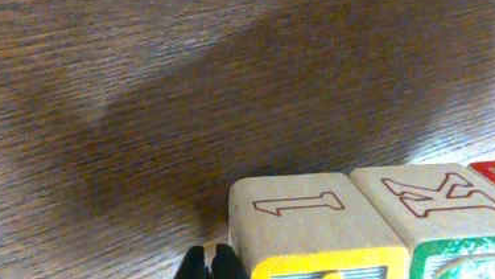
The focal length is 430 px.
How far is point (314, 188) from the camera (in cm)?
10.0
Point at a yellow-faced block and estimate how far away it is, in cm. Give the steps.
Position in the image: (317, 246)
Edge pixels: (245, 264), (407, 261)
Size in pixels = √((407 - 245)² + (264 - 261)²) = 162 px
Real size ≈ 3.1 cm
Depth = focal length · real size / size in pixels = 430 · 3.1 / 162 = 8.2 cm
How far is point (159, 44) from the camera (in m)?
0.088
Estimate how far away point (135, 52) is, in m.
0.087
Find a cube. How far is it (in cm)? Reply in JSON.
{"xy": [482, 246], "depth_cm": 8.2}
